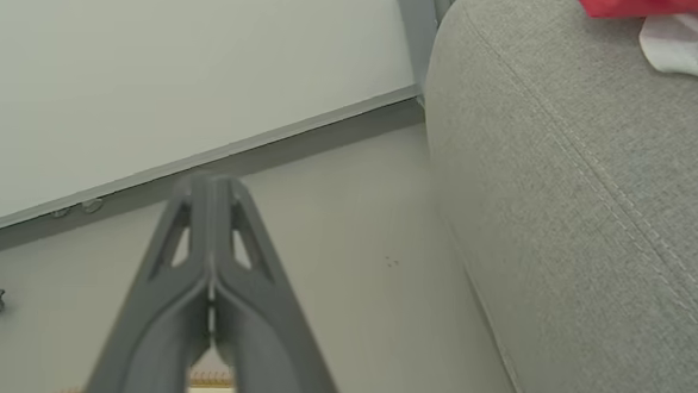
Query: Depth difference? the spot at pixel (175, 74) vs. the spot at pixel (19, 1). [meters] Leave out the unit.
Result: 0.114
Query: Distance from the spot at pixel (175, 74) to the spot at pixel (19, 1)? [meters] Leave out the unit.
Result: 0.233
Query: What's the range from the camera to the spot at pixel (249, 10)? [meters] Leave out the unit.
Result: 0.755
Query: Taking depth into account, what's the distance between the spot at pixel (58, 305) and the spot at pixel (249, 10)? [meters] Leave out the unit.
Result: 0.509
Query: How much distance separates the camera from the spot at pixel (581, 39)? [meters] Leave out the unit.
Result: 0.381
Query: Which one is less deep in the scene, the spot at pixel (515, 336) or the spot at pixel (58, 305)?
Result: spot at pixel (515, 336)
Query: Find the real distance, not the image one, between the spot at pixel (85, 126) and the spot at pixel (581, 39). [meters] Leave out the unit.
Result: 0.666
